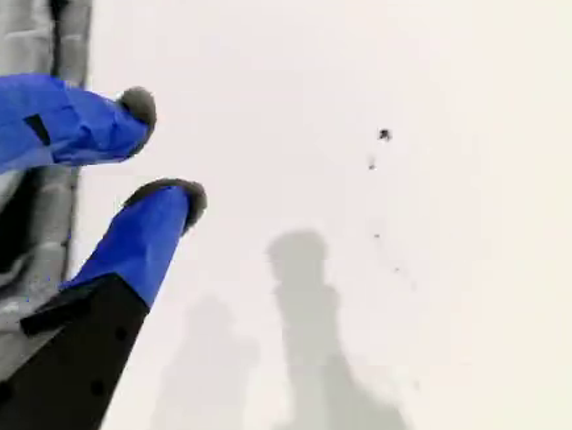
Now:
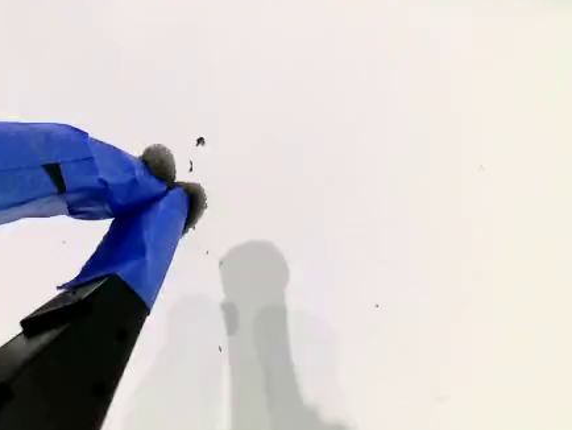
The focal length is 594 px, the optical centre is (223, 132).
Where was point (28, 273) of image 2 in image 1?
[191, 252]
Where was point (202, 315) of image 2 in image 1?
[406, 341]
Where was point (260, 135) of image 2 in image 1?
[477, 148]
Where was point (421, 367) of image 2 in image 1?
out of view
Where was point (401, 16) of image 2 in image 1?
out of view
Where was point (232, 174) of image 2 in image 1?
[440, 189]
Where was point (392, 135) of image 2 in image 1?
out of view
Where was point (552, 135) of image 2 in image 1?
out of view
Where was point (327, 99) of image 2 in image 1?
out of view
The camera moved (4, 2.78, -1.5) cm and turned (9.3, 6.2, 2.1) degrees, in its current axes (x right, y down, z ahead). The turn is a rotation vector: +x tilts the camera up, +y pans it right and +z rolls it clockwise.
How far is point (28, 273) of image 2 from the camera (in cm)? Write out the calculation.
Same point in image 1: (191, 252)
Lens distortion: small
Corrected for the turn = (191, 252) rotated by (-9.3, -6.2, -2.1) degrees = (129, 361)
Disparity in x = 129 − 28 = 101 px
Pixels from centre = 129 − 223 = -94 px
Depth = (focal length × move right − pixels from centre × move ahead) / disparity = (594 × 4 − (-94) × (-1.5)) / 101 = (2376 − 141) / 101 = 2235 / 101 = 22.1 cm
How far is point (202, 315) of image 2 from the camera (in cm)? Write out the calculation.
Same point in image 1: (406, 341)
Lens distortion: small
Corrected for the turn = (406, 341) rotated by (-9.3, -6.2, -2.1) degrees = (358, 443)
Disparity in x = 358 − 202 = 156 px
Pixels from centre = 358 − 223 = 135 px
Depth = (focal length × move right − pixels from centre × move ahead) / disparity = (594 × 4 − 135 × (-1.5)) / 156 = (2376 − (-202.5)) / 156 = 2578.5 / 156 = 16.5 cm
